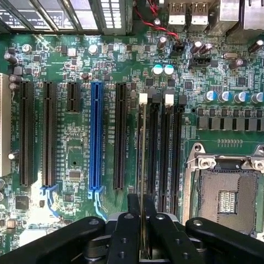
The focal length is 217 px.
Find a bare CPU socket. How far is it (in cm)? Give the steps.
Pixel: (227, 192)
Endpoints: (199, 195), (255, 202)
Apparent span = √((255 − 199)² + (202 − 195)²) = 56 px
True span ≈ 5.0 cm
Depth = focal length × true span / apparent span = 217 × 5.0 / 56 = 19.4 cm
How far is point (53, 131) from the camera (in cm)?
18.6
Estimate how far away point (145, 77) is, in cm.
18.8
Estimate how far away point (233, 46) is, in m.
0.184
